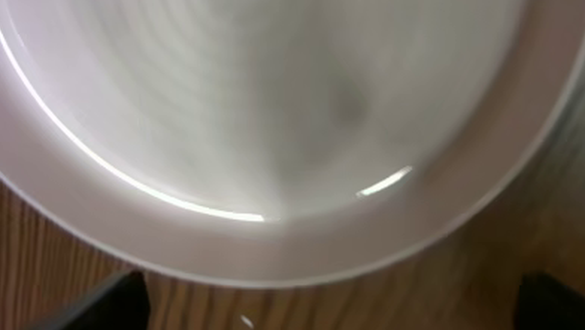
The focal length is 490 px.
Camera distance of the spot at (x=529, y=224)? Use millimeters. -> Depth: 161mm.
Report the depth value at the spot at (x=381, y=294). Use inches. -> Close to 7.1in.
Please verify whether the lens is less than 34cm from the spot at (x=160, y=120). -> Yes
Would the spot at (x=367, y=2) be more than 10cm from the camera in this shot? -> Yes
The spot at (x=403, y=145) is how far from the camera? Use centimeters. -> 15.4cm.
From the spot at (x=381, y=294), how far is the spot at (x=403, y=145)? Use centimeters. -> Somewhere around 6.0cm.
